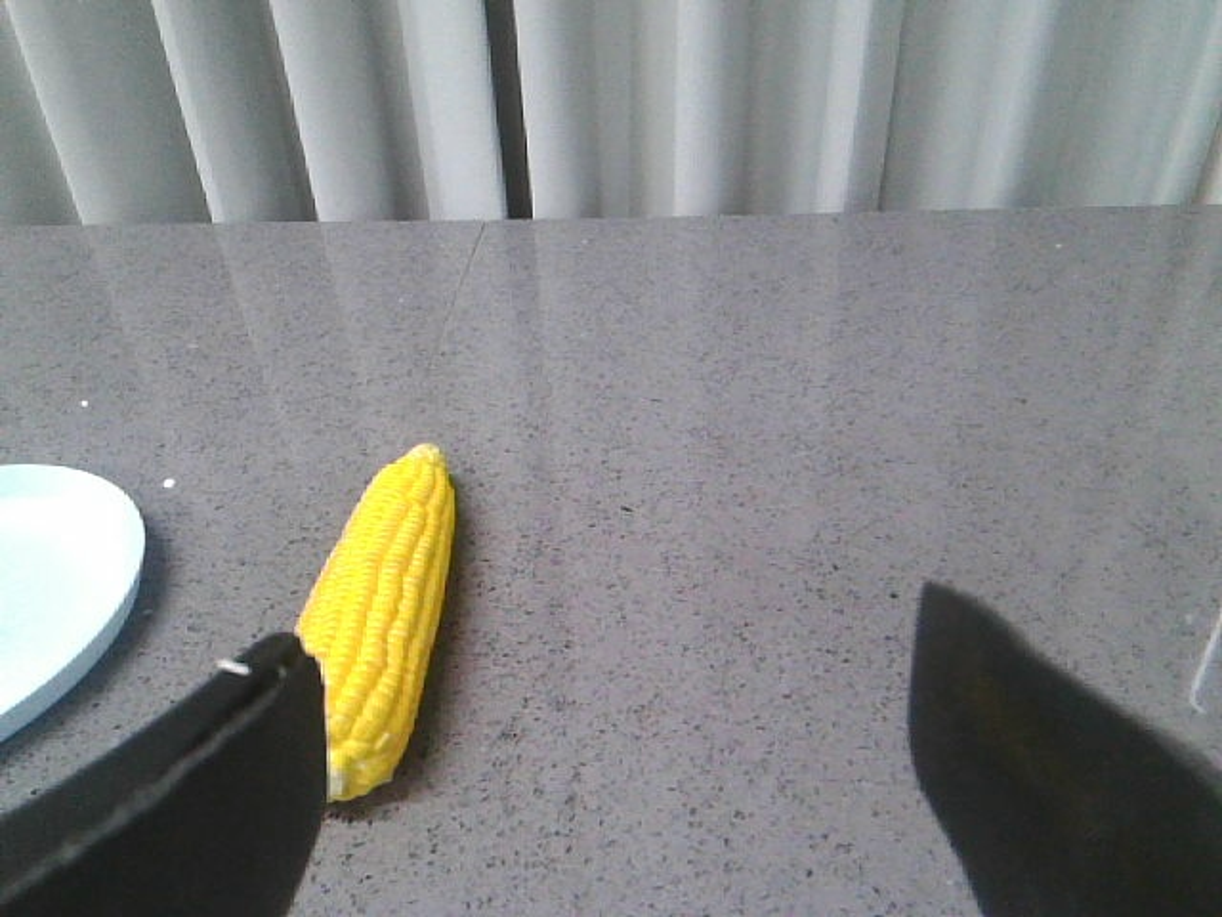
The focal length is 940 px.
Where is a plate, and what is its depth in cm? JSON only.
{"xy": [69, 526], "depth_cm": 44.0}
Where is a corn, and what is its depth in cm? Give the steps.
Location: (367, 625)
Endpoints: (306, 604), (434, 634)
Apparent span = sqrt((434 - 306)^2 + (634 - 604)^2) = 131 px
True span ≈ 4.8 cm
Distance = focal length * true span / apparent span = 940 * 4.8 / 131 = 34.4 cm
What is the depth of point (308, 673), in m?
0.11
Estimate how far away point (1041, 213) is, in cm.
71.8
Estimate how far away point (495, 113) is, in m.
0.72
